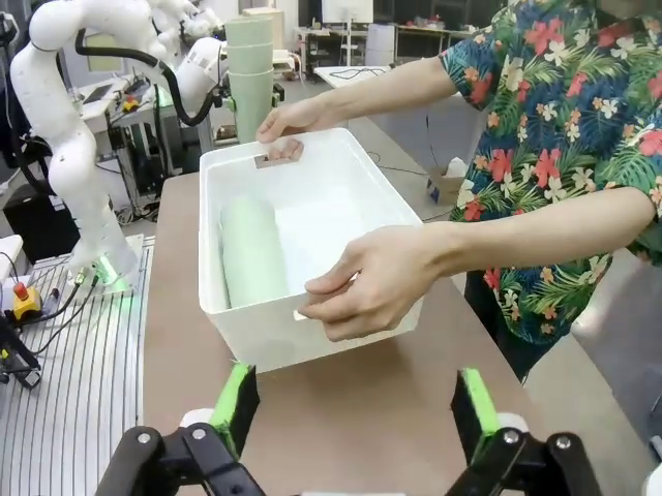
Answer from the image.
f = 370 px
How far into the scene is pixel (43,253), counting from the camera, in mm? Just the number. 1909
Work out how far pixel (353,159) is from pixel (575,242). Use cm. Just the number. 37.5
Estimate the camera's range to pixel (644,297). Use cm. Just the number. 187.5
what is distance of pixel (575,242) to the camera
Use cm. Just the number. 34.2
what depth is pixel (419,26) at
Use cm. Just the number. 526.3
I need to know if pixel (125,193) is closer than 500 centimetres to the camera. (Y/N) Y
